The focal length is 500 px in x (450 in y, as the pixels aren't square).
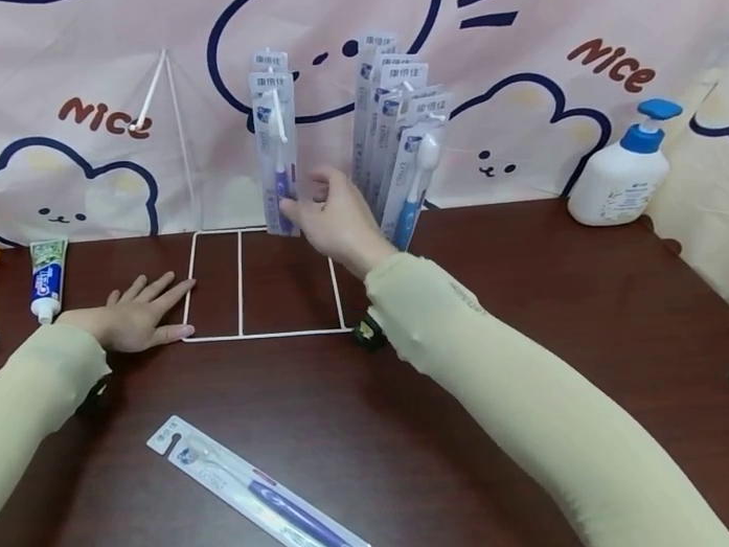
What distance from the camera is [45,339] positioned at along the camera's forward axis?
1.328ft

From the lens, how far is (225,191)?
685mm

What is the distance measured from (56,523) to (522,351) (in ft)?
1.392

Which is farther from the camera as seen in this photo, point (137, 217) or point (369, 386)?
point (137, 217)

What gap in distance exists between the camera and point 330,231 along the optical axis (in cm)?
44.5

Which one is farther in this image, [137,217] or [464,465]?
[137,217]

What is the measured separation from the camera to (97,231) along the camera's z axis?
2.153 ft

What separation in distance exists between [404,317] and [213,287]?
310mm

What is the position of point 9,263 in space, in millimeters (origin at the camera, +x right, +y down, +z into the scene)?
(-493, -14, 625)

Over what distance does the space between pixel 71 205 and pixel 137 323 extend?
0.238 meters

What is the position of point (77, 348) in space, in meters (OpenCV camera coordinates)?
(-0.255, 0.076, 0.414)

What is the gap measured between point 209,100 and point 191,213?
0.189 m

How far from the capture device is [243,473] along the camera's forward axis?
17.92 inches

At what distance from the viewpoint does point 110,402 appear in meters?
0.501

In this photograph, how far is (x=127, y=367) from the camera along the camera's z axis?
0.531 m

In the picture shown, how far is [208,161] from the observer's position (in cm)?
63.6

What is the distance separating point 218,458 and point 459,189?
535 millimetres

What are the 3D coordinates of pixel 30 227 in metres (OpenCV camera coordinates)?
(-0.453, -0.069, 0.614)

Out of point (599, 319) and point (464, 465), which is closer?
point (464, 465)

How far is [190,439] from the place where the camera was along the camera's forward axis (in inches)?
18.58

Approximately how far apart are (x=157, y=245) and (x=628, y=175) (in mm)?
631

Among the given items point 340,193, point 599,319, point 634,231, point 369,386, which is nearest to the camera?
point 340,193

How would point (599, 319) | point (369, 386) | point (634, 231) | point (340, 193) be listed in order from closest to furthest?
1. point (340, 193)
2. point (369, 386)
3. point (599, 319)
4. point (634, 231)
